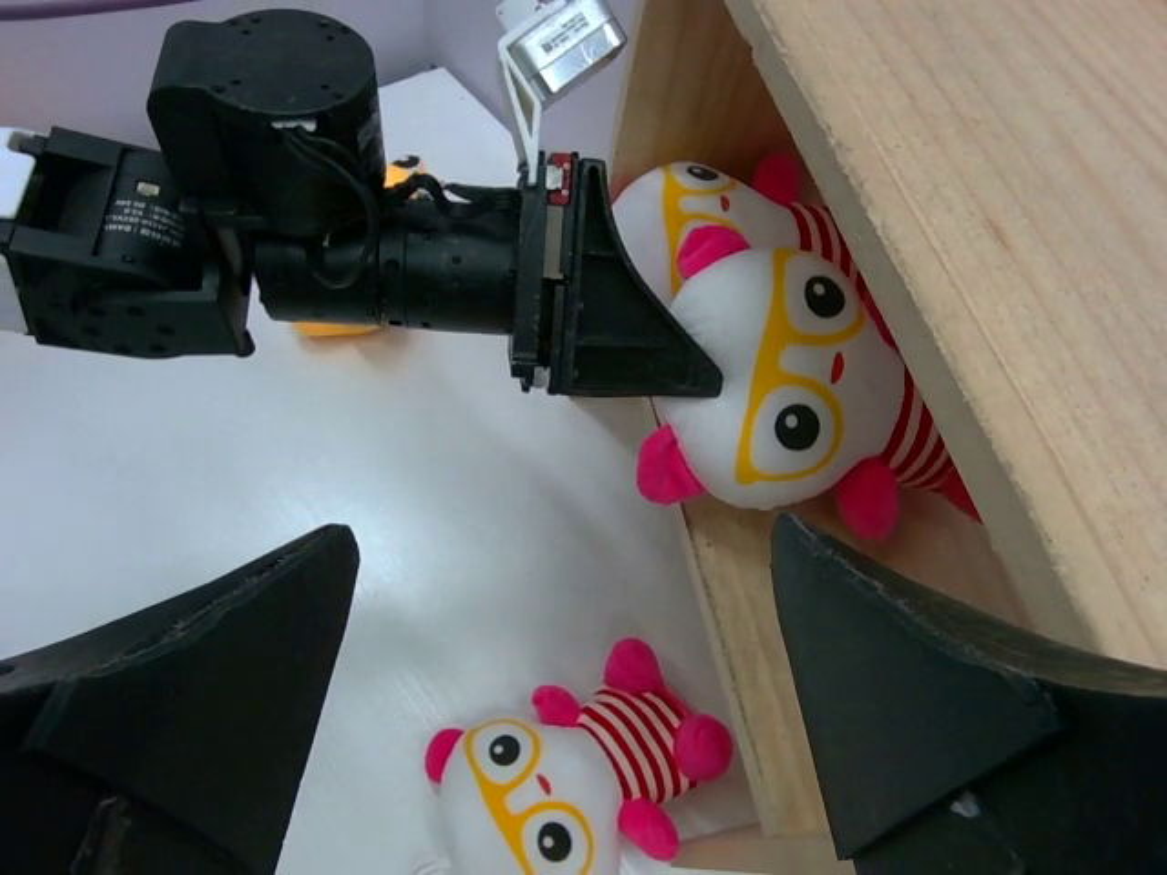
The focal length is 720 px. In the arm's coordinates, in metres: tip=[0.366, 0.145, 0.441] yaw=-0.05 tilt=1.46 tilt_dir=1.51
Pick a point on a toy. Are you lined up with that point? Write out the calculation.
Toy: pixel (540, 793)
Spot straight below the gripper: (494, 783)
Error right in the picture ≈ 0.027 m
Error up in the picture ≈ -0.006 m
Picture right, in the arm's axes = (cos(yaw), sin(yaw)) = (cos(-0.05), sin(-0.05)) = (0.999, -0.050)
Picture up, in the arm's axes = (-sin(yaw), cos(yaw)) = (0.050, 0.999)
Move = error right × picture right + error up × picture up = 0.027 × (0.999, -0.050) + (-0.006) × (0.050, 0.999) = (0.027, -0.007) m
New position = tip + move = (0.366, 0.145) + (0.027, -0.007) = (0.393, 0.138) m
Length of the move = √(0.027² + (-0.007)²) = 0.028 m
Lined up (within 0.02 m)? 0.028 ≥ 0.02, so no
